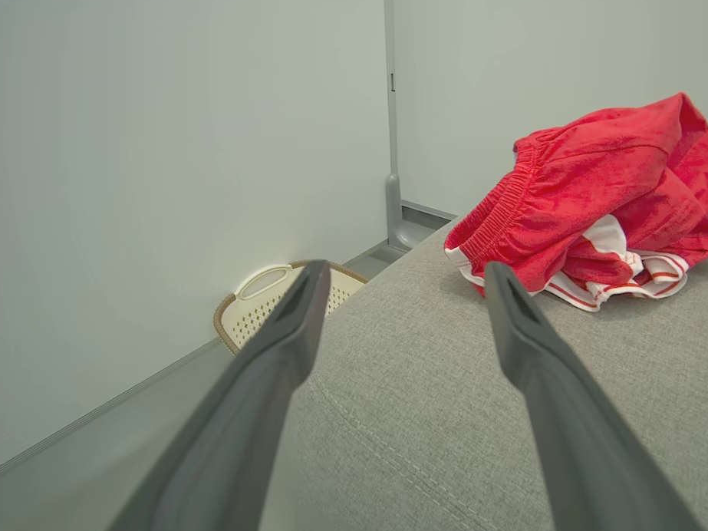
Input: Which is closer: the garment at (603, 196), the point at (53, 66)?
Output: The garment at (603, 196) is closer.
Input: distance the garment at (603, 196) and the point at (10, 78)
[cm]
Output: Just about 59.0 cm.
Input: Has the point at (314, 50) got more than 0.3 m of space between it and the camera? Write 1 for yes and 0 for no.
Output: 1
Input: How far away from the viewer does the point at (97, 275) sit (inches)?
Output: I'd say 21.7 in.
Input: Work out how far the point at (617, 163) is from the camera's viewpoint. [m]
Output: Depth: 0.248 m.
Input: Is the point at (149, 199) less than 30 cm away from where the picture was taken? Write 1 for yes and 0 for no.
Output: 0
